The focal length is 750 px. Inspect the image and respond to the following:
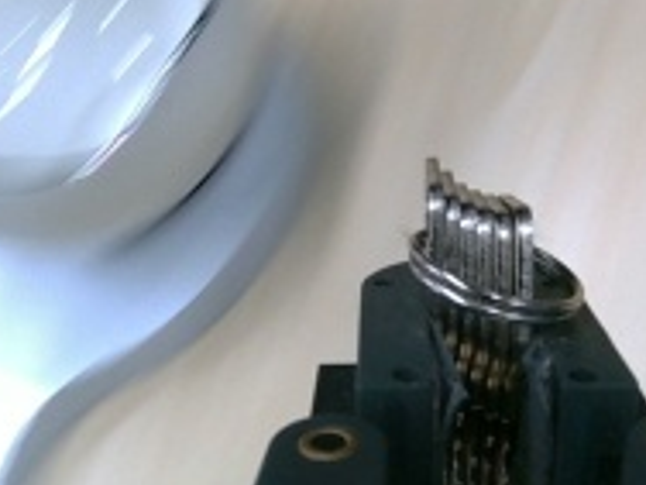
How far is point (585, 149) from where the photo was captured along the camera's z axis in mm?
216

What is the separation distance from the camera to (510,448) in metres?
0.087

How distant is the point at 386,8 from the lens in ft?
0.916

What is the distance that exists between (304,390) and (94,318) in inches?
3.05

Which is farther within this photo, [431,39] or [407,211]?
[431,39]

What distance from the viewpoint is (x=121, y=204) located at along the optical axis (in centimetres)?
22.5

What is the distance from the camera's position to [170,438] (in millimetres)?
234

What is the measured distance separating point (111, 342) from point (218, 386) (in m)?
0.039

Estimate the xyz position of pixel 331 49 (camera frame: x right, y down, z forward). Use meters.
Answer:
(0.004, -0.072, 0.281)

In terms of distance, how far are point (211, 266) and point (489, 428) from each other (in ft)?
0.519

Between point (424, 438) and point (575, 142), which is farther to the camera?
point (575, 142)

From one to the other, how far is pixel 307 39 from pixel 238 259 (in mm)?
100

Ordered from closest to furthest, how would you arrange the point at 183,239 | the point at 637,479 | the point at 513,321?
the point at 637,479 < the point at 513,321 < the point at 183,239

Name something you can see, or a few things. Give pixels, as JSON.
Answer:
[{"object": "wire ring", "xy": [486, 273]}]

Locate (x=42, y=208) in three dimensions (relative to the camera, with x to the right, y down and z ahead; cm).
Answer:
(-7.8, -0.9, 21.9)

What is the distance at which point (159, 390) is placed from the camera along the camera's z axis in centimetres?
24.3

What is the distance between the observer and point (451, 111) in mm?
245

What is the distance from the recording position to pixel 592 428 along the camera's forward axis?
7.3 centimetres
